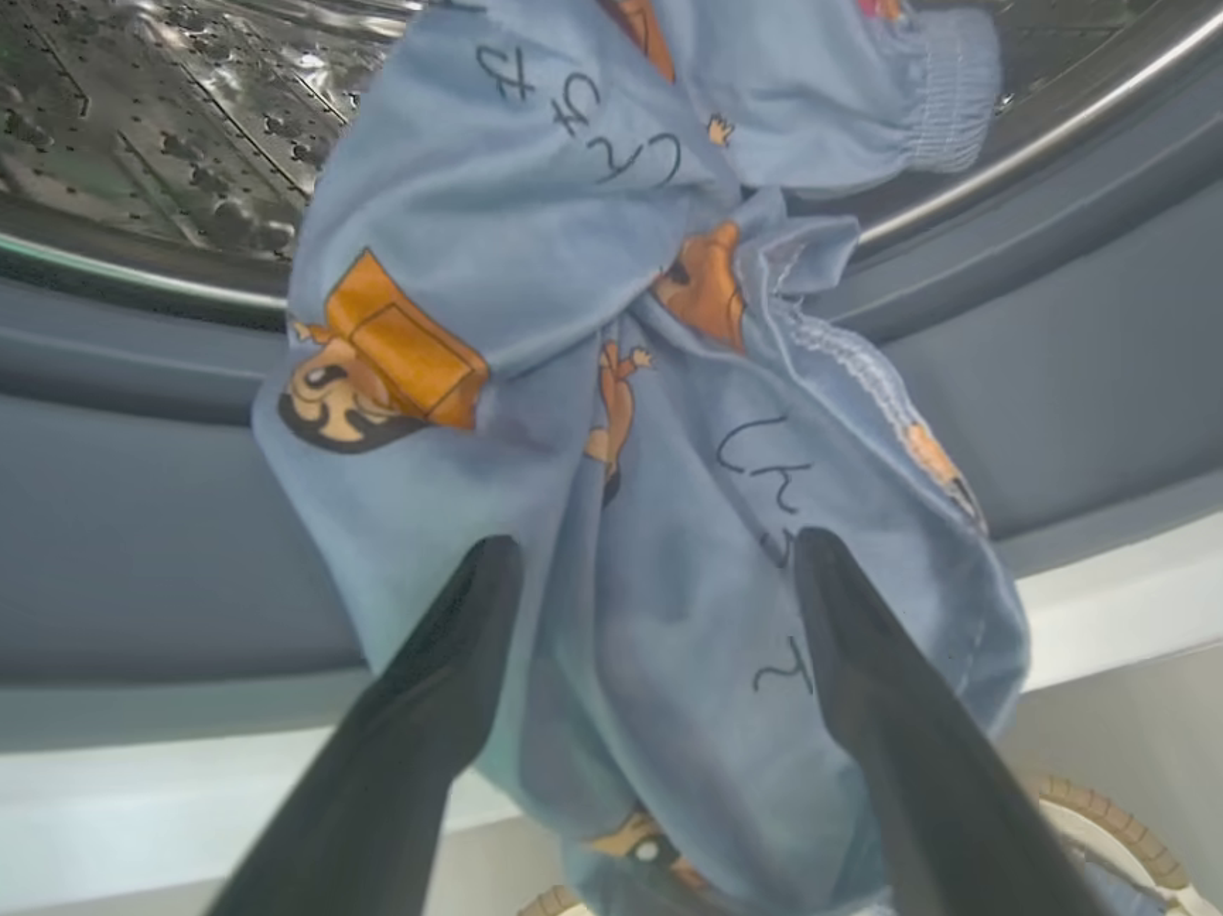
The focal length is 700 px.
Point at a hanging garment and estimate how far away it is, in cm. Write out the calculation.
Pixel: (651, 400)
Edge pixels: (259, 443), (942, 443)
Apparent size = 942 − 259 = 683 px
Actual size ≈ 10.9 cm
Depth = focal length × actual size / apparent size = 700 × 10.9 / 683 = 11.2 cm
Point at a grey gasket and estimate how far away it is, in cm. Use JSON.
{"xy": [1186, 290], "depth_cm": 12.5}
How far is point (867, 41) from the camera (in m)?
0.134
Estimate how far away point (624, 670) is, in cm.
10.3
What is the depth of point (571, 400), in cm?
11.8
